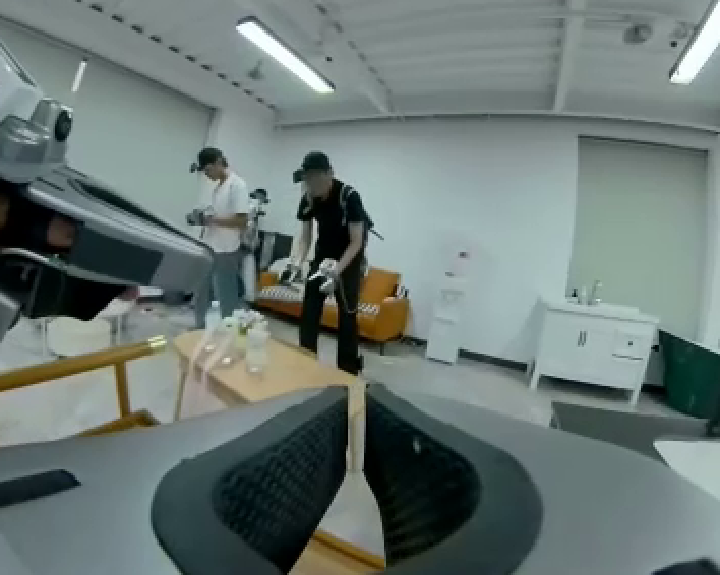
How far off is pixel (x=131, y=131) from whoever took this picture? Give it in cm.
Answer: 258cm
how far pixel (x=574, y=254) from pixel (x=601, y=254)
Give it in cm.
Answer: 26cm
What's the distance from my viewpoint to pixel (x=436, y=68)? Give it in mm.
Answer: 2423mm
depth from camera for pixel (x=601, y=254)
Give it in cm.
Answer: 254cm
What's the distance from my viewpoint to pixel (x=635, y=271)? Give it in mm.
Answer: 2403mm
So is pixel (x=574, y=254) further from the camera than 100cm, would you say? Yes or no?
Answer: Yes
